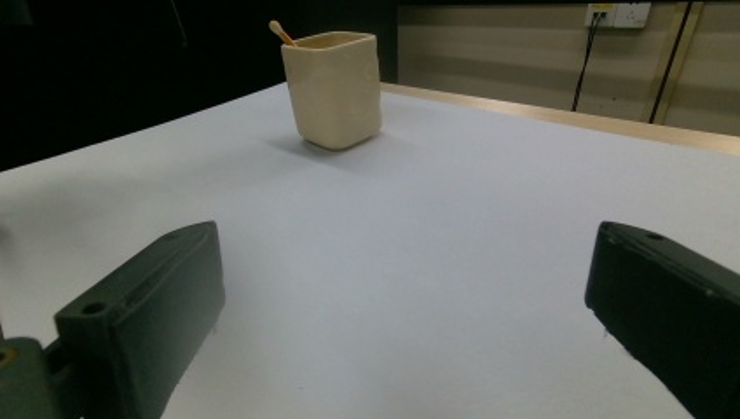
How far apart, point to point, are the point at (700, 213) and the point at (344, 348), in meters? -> ~0.270 m
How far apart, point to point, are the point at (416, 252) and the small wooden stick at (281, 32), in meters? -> ~0.279 m
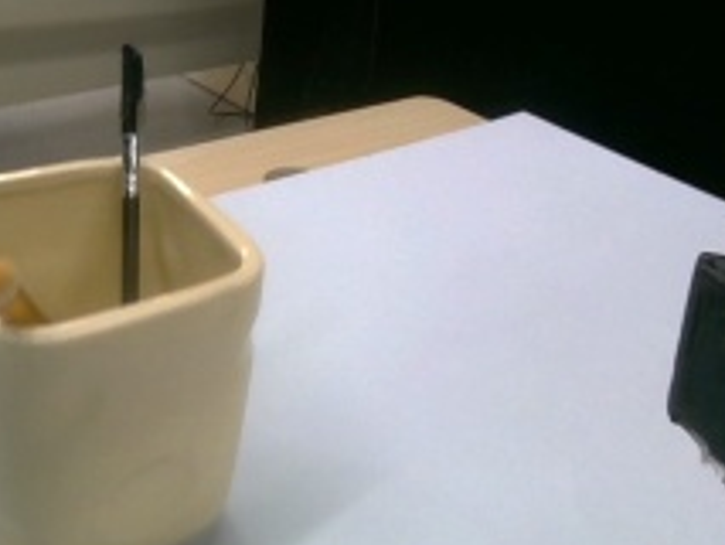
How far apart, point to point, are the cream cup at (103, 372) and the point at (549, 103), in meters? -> ~1.175 m
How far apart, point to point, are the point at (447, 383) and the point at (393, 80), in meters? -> ~1.254 m
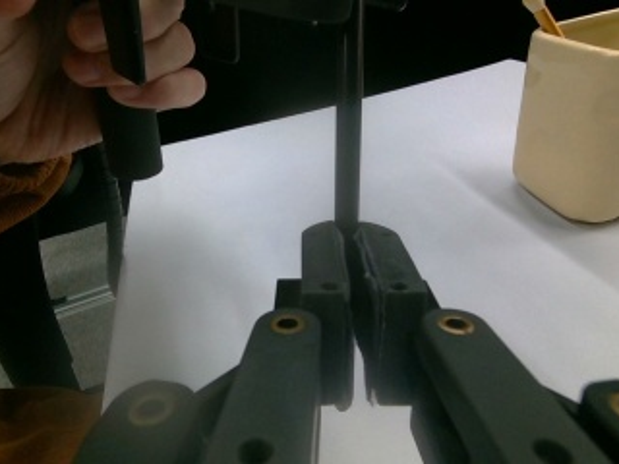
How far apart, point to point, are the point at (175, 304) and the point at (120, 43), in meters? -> ~0.183 m
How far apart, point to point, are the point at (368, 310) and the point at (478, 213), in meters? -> ~0.243 m
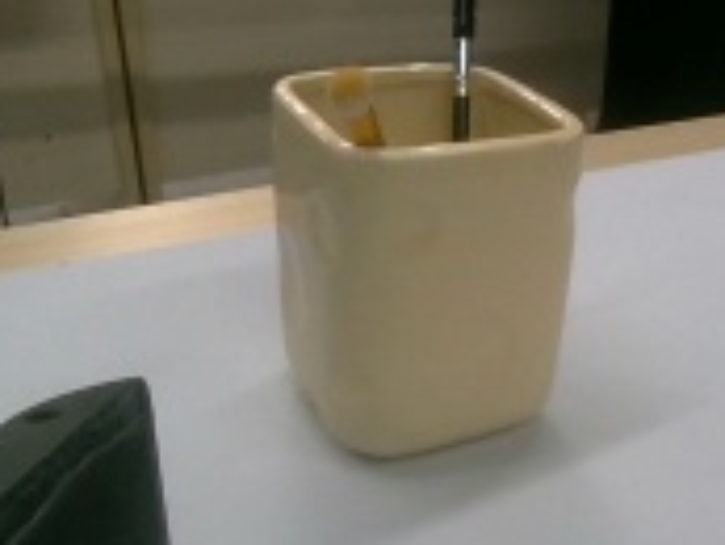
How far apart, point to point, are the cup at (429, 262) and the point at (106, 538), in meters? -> ~0.191 m
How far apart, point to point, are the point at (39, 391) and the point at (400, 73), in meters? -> ~0.172 m
